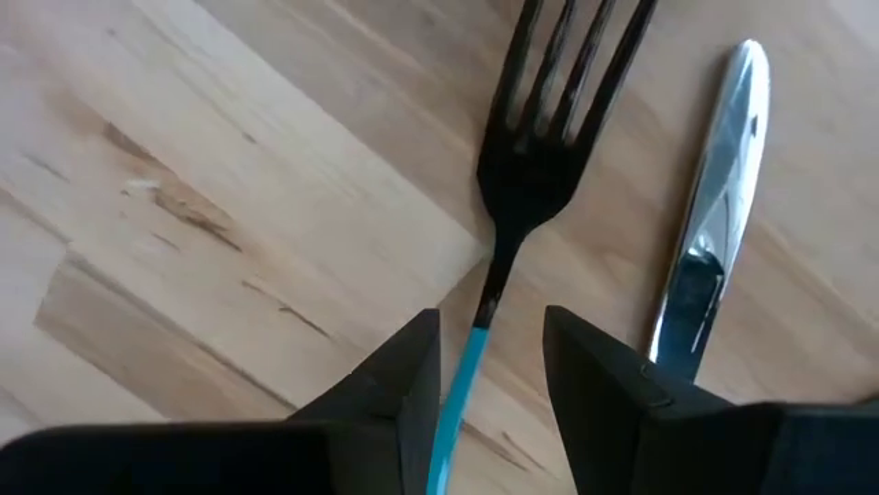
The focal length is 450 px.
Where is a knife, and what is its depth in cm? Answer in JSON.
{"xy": [724, 184], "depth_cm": 10.6}
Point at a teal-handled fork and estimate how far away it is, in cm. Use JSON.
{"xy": [532, 158], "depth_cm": 11.1}
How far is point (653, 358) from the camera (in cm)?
12.4
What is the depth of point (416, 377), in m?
0.07
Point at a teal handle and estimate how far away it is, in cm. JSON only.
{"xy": [477, 341], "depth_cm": 13.0}
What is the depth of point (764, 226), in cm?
10.9
